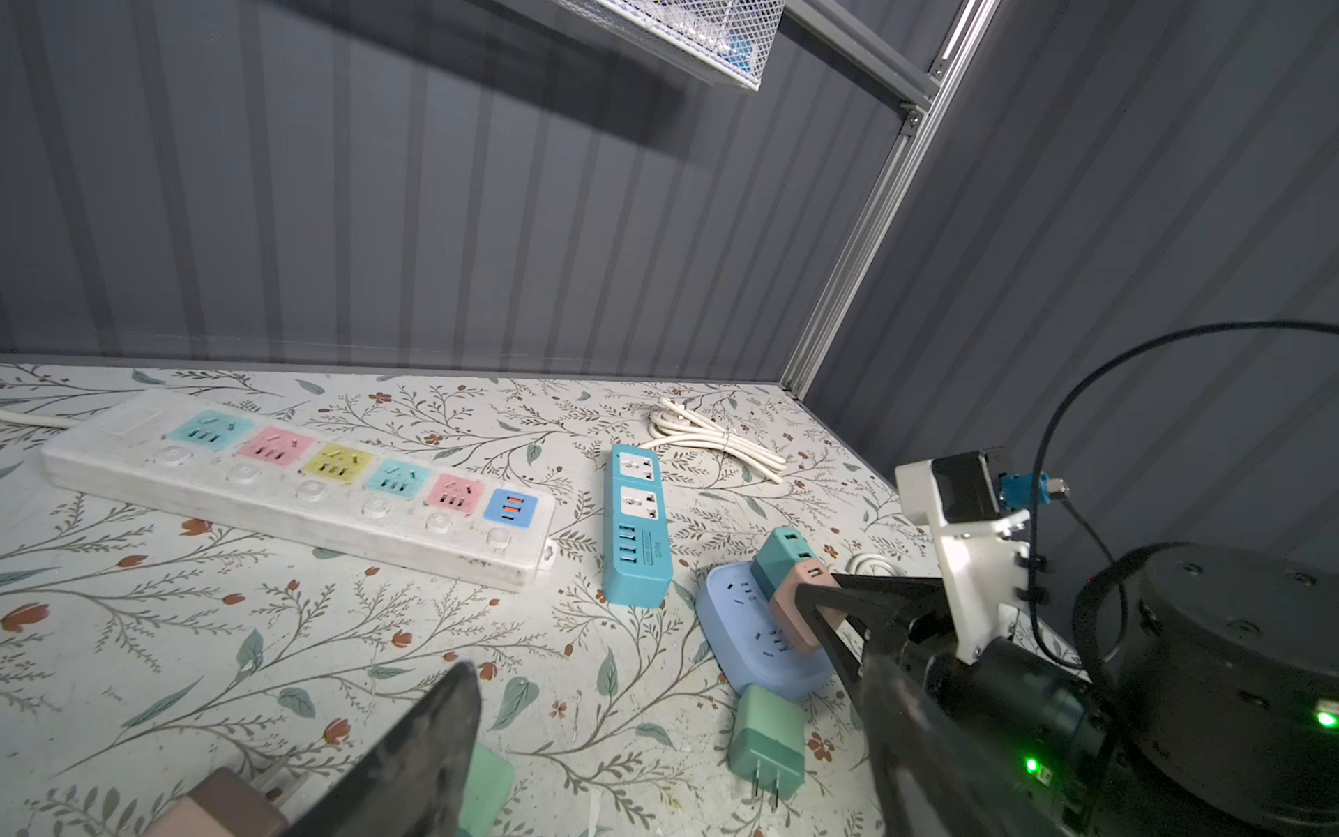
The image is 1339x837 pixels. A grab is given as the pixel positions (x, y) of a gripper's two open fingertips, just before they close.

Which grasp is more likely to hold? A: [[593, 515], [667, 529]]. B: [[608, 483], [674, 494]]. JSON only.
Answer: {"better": "A", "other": "off_balance"}

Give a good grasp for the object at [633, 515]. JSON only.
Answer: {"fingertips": [[585, 534], [677, 555]]}

